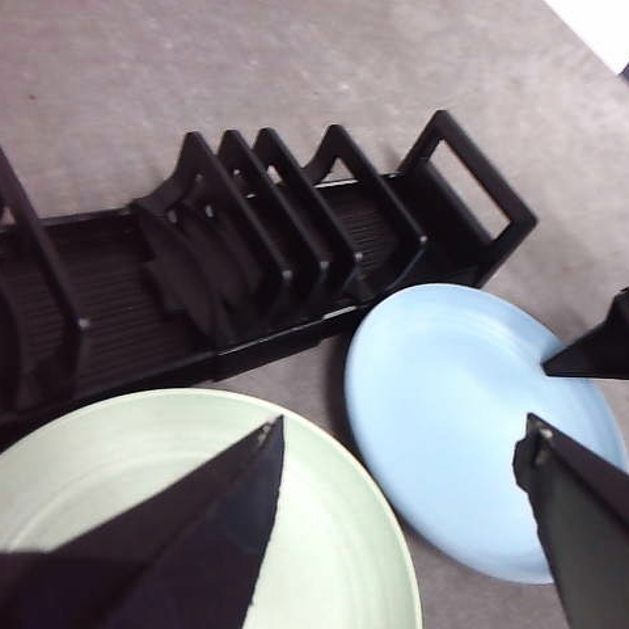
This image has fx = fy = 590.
If the camera wanted to lean toward the blue plate at (444, 379), which way would it lean, left or right?
Answer:
right
Which way, left or right, should the blue plate at (444, 379) be pushed, as seen from the camera, to bring it to the middle of the picture?
Answer:
left
